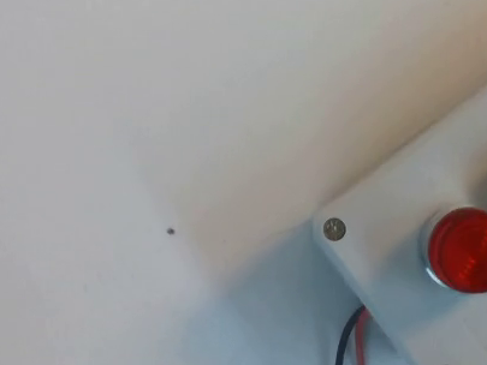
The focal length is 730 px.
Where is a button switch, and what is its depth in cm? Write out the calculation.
Pixel: (473, 249)
Edge pixels: (468, 207), (468, 293)
Span in pixels = 293 - 207 = 86 px
True span ≈ 2.6 cm
Distance = focal length × true span / span in pixels = 730 × 2.6 / 86 = 22.1 cm
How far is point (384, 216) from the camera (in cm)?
23.5
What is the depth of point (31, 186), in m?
0.311
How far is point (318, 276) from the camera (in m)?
0.304
